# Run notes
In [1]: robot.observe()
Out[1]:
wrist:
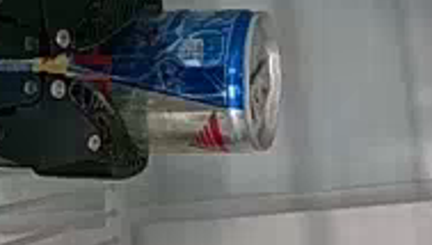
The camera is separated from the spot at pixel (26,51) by 14.4 centimeters.
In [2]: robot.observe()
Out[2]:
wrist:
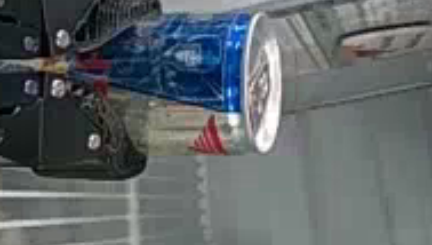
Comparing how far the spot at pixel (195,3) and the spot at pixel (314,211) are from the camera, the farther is the spot at pixel (314,211).
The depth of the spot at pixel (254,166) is 58.8 centimeters.
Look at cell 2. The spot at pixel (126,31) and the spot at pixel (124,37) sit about 0.4 centimeters from each other.
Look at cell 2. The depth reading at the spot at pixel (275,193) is 58.0 centimeters.
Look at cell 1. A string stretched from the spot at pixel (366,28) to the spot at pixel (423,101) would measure 6.2 centimeters.
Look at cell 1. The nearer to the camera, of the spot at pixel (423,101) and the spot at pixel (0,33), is the spot at pixel (0,33).
